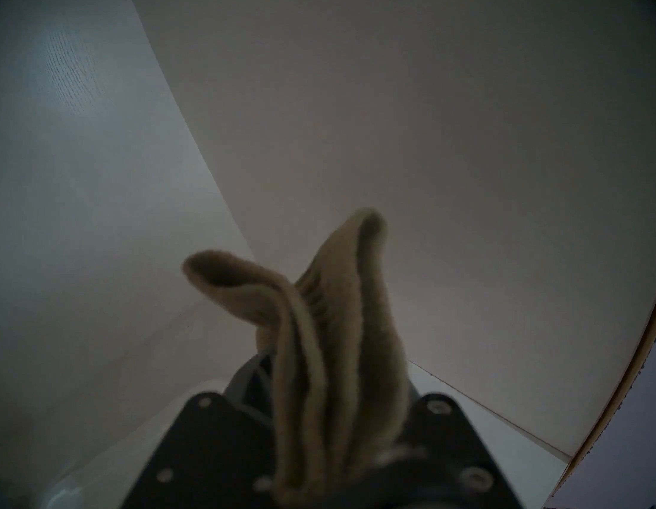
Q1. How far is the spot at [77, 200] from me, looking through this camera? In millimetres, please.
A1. 363

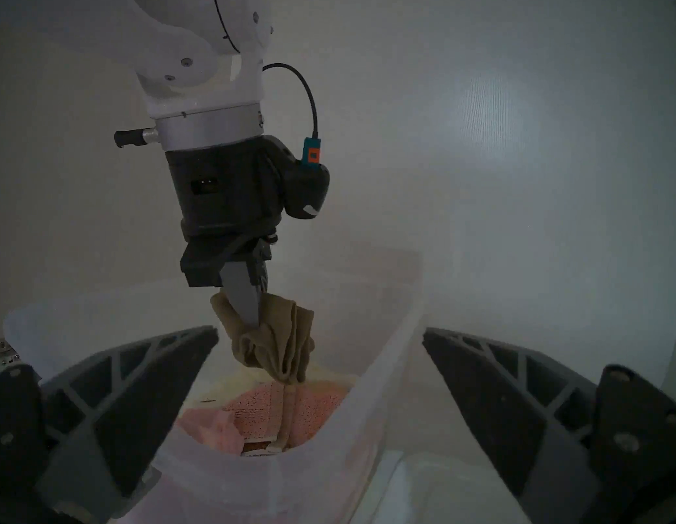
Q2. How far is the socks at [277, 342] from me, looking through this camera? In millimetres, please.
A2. 284

